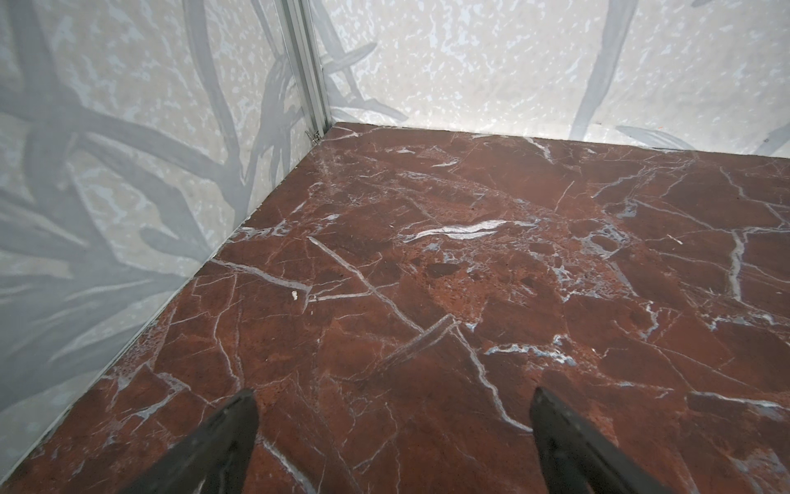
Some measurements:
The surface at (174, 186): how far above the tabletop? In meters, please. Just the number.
0.033
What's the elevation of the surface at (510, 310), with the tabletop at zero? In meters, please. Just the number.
0.000
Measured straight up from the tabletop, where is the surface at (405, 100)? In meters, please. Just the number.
0.020
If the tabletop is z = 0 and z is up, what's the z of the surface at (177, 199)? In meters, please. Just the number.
0.022
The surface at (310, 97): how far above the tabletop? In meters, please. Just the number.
0.029
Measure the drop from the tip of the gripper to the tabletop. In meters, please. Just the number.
0.078
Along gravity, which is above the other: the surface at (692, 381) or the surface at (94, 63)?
surface at (94, 63)
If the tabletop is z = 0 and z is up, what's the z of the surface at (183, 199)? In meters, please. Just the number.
0.019
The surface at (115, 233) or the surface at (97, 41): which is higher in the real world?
surface at (97, 41)
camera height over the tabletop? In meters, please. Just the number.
0.181
